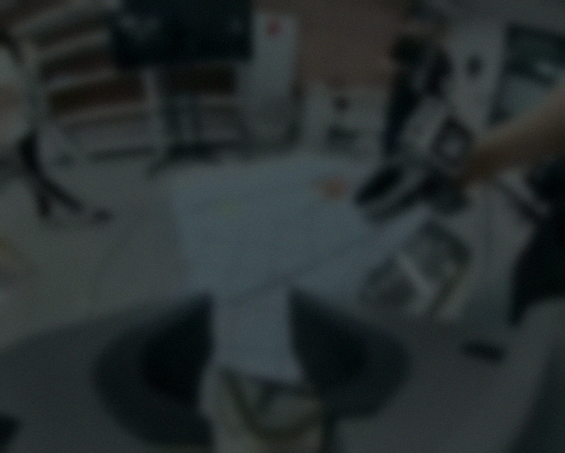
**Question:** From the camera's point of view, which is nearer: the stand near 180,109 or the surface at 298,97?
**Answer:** the stand near 180,109

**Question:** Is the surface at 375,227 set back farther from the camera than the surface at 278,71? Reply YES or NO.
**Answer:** NO

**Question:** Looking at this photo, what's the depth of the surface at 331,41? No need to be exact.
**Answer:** approx. 7 feet

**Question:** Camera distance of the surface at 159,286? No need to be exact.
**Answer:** approx. 3 feet

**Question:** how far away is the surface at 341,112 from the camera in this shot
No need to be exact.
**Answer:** approx. 7 feet

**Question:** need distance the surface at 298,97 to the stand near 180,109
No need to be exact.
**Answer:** approx. 6 feet

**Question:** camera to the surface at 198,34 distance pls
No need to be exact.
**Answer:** approx. 4 feet

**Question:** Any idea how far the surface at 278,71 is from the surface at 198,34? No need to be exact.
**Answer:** approx. 3 feet

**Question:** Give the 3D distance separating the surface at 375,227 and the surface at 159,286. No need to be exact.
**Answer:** approx. 4 feet

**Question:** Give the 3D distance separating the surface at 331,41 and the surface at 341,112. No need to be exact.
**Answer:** approx. 4 feet

